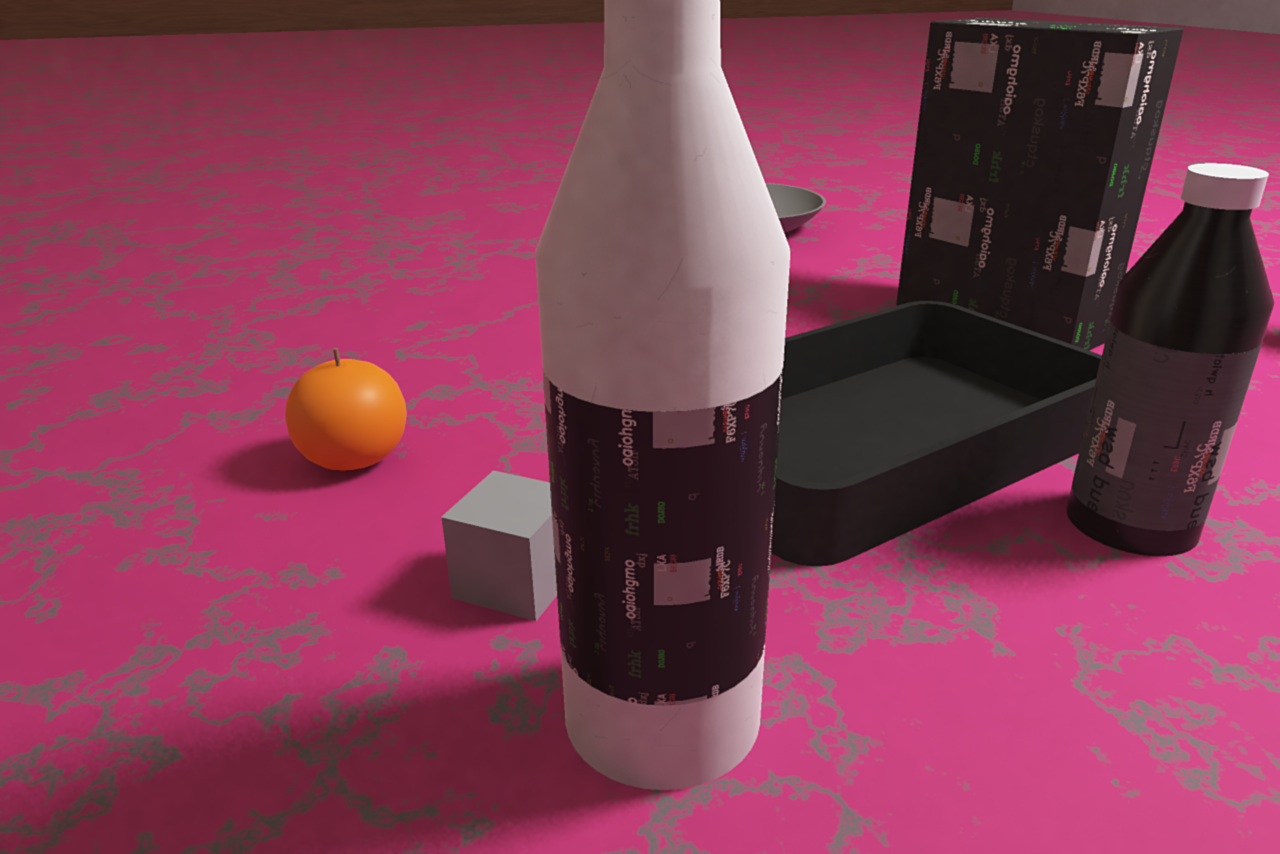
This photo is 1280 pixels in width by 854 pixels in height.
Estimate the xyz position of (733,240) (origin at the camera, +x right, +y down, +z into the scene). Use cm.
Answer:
(2.5, -5.0, 24.9)

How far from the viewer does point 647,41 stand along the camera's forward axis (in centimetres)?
23.8

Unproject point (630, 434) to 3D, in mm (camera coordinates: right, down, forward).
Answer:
(-3, 2, 266)

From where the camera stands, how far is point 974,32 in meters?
0.648

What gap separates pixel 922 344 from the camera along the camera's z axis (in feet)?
2.174

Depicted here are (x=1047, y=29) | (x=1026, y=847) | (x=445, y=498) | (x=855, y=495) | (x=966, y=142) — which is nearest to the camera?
(x=1026, y=847)

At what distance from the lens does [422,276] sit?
0.855 meters

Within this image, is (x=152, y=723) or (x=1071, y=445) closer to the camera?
(x=152, y=723)

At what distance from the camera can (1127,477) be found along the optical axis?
17.37 inches

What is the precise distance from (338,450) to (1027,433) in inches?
14.75

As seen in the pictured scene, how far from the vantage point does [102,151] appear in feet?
4.666

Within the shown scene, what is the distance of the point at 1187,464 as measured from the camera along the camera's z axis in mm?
428

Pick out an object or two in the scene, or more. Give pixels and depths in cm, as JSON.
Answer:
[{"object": "box", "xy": [1033, 168], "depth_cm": 64.3}, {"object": "cube", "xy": [502, 546], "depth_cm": 40.2}]

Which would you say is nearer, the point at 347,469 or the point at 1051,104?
the point at 347,469

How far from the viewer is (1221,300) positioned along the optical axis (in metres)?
0.395

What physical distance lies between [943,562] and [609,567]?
0.224 m

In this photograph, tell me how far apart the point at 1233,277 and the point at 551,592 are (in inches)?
12.83

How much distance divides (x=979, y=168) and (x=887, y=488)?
340 mm
